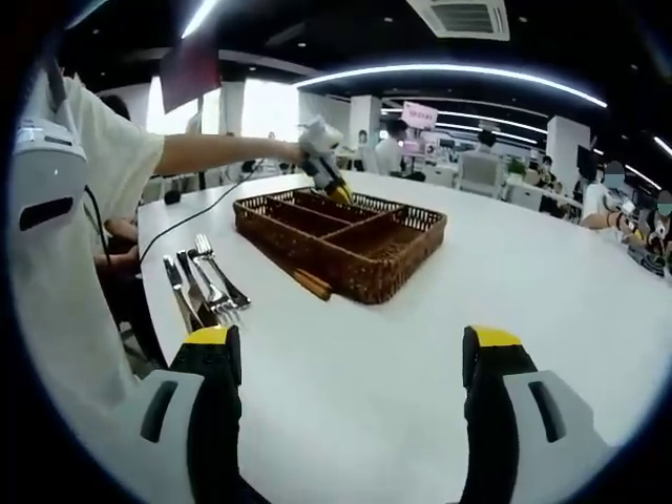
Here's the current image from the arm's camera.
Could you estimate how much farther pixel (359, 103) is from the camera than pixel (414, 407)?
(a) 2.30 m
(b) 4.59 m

b

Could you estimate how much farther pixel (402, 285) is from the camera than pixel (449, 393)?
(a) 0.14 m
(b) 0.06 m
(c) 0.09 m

a

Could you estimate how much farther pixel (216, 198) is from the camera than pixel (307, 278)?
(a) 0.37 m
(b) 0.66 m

a

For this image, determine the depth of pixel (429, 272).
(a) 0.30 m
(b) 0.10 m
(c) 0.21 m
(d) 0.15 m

a

